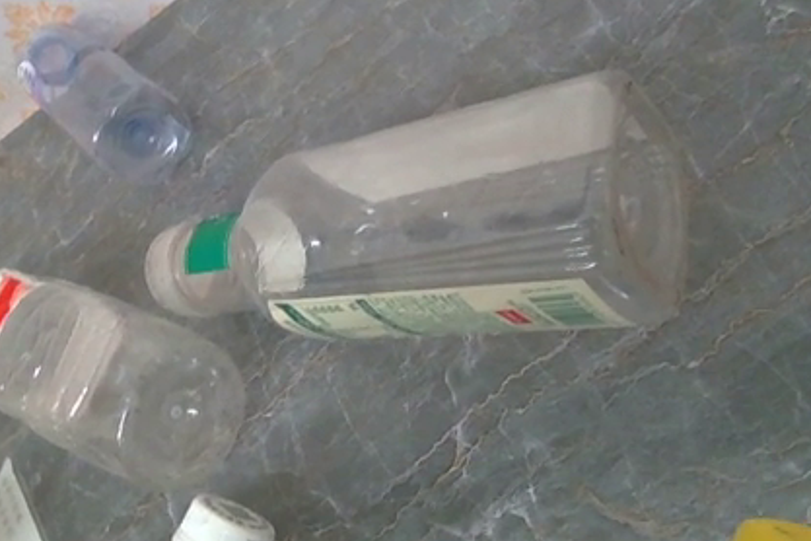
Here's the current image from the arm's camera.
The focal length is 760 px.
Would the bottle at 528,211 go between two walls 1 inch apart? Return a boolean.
False
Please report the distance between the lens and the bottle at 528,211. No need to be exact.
7 inches
